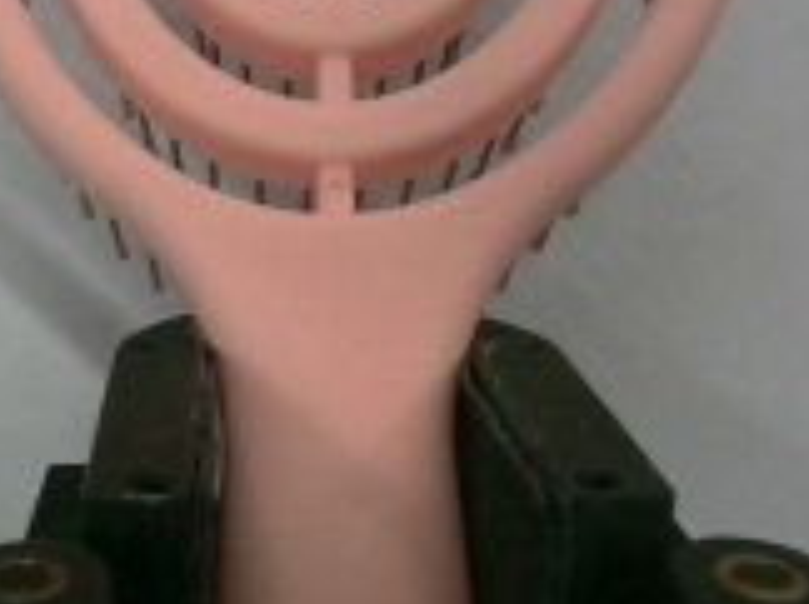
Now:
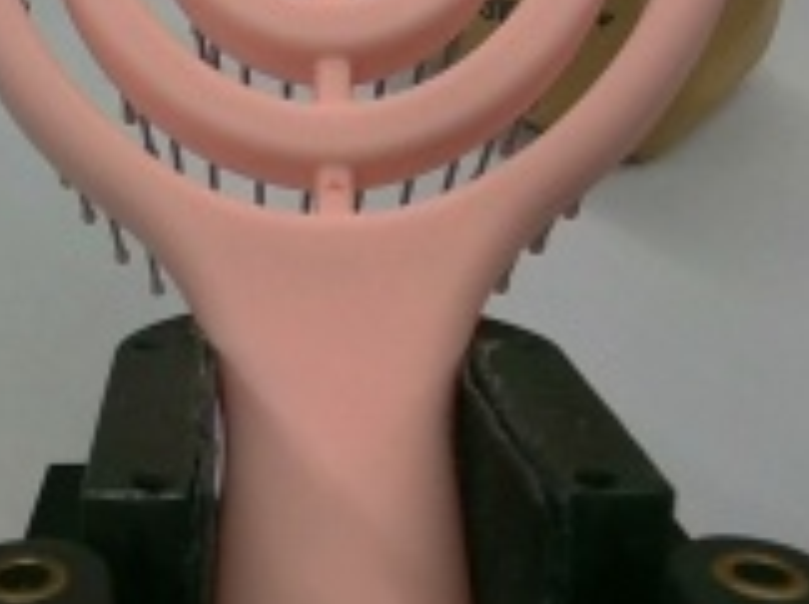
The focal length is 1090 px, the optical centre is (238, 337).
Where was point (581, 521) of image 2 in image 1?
on the gripper
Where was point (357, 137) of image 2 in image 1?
moved
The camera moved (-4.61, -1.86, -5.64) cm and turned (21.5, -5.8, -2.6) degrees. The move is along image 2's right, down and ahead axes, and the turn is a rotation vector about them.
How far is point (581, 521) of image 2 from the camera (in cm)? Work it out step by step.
Match in image 1: it moves with the camera, so can't triangulate
Estimated depth ≈ 6.6 cm
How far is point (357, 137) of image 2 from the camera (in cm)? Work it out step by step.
Match in image 1: it moved, so can't triangulate
Estimated depth ≈ 8.6 cm
